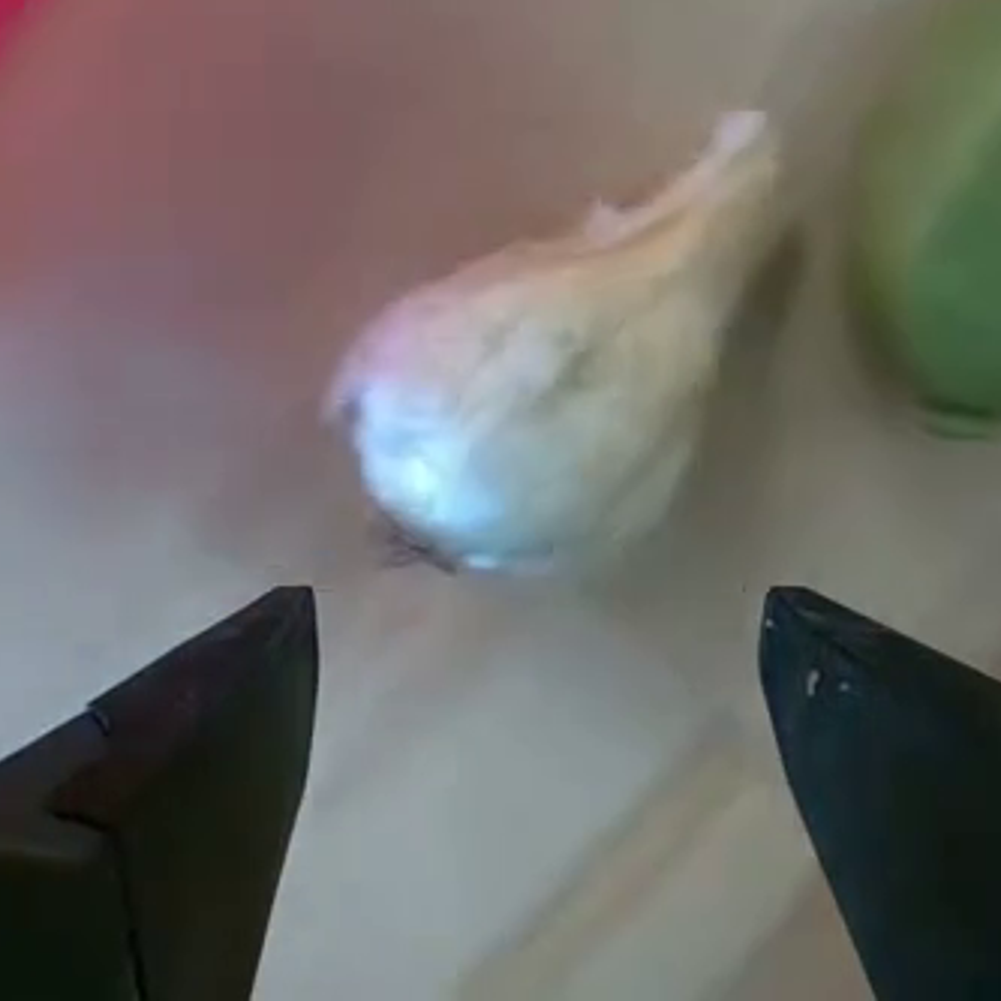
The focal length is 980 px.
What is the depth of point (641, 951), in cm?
15.4
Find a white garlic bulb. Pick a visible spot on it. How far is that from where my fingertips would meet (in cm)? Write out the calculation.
Where the fingertips would meet: pixel (553, 638), depth ~ 11.0 cm
White garlic bulb: pixel (521, 389), depth ~ 9.7 cm
Forward = object depth - fingertip depth = 9.7 - 11.0 = -1.3 cm
Right of the fingertips ~ -0.4 cm
Down from the fingertips ~ -2.7 cm
Straight-line distance = sqrt(forward**2 + right**2 + down**2) = sqrt((-1.3)**2 + (-0.4)**2 + (-2.7)**2) = 3.0 cm
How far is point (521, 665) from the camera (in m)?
0.143
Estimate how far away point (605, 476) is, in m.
0.101
